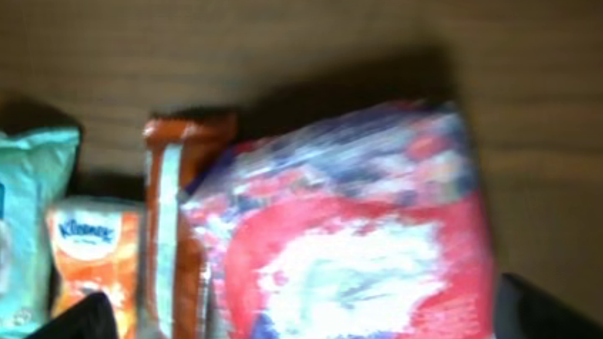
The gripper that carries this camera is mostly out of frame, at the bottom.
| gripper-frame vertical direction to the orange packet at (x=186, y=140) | Down |
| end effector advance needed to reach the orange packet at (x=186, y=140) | 5.8 inches |
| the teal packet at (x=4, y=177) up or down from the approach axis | Down |
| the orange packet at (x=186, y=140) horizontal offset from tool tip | Left 2.2 inches |
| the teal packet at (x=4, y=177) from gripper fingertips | 7.6 inches |
